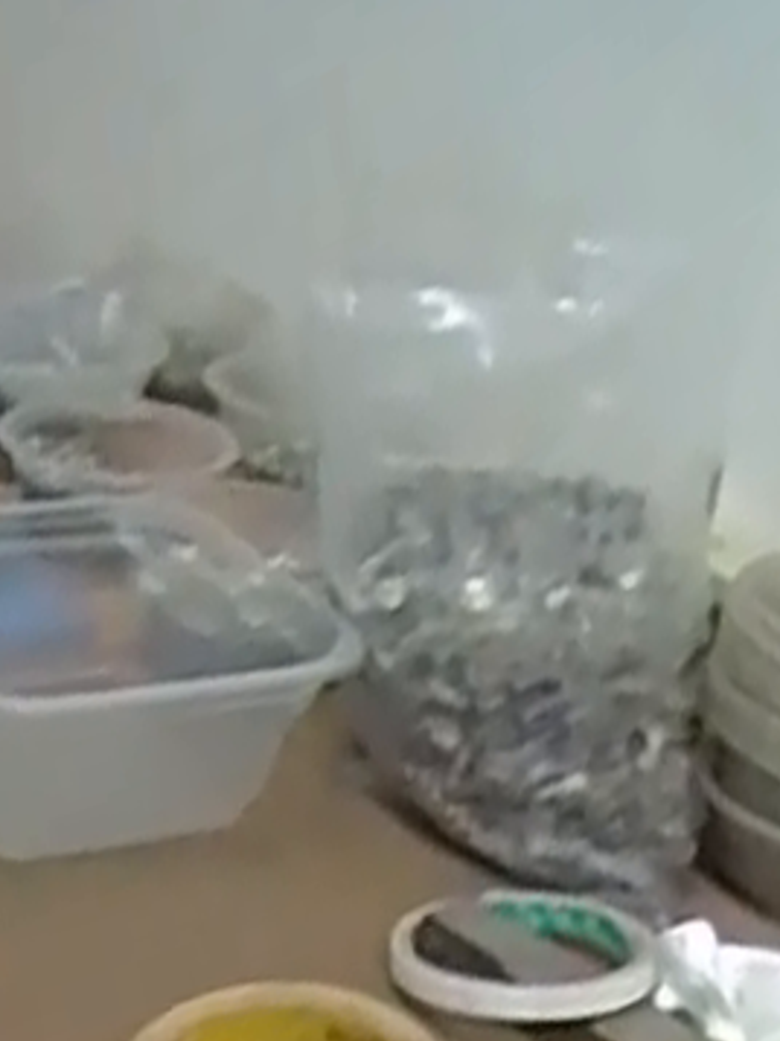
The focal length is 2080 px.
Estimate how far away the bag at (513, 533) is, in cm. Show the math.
Edges: (573, 240), (612, 891)
True span ≈ 24.8 cm
Apparent span = √((612 - 573)² + (891 - 240)²) = 652 px
Depth = focal length × true span / apparent span = 2080 × 24.8 / 652 = 79.1 cm
